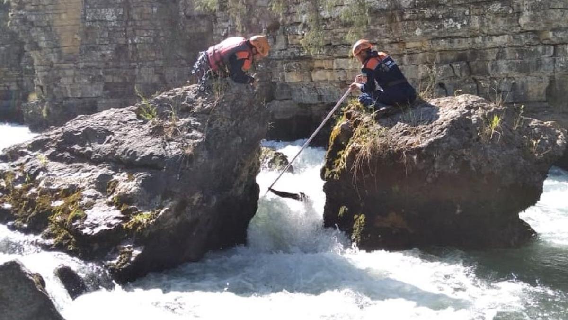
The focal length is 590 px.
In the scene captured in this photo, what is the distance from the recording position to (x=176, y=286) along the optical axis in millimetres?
5465

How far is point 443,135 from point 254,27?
8432 millimetres

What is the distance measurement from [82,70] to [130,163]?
11107 millimetres

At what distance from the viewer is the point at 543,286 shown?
17.6ft

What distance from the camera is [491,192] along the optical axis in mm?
6184

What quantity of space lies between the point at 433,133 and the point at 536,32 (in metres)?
5.17

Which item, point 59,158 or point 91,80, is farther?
point 91,80

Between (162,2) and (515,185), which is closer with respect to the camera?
(515,185)

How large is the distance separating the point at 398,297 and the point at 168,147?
283cm

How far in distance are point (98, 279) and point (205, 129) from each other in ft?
6.50

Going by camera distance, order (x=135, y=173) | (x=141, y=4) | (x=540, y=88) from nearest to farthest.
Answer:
(x=135, y=173)
(x=540, y=88)
(x=141, y=4)

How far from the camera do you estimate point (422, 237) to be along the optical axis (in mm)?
6461

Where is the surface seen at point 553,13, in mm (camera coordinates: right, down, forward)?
(4534, -2452, 9922)

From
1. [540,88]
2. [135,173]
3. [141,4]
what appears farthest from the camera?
[141,4]

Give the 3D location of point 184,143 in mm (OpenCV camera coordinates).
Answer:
(-1062, -171, 6285)

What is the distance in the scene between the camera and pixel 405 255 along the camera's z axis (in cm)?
622

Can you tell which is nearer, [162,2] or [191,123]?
[191,123]

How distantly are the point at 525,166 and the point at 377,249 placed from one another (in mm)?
1801

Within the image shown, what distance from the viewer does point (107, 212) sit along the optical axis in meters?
5.86

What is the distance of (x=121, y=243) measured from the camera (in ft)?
18.6

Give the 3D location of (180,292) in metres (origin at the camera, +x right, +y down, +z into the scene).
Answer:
(-0.93, 1.19, 5.28)

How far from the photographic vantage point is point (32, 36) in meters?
16.3

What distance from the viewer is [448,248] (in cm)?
635
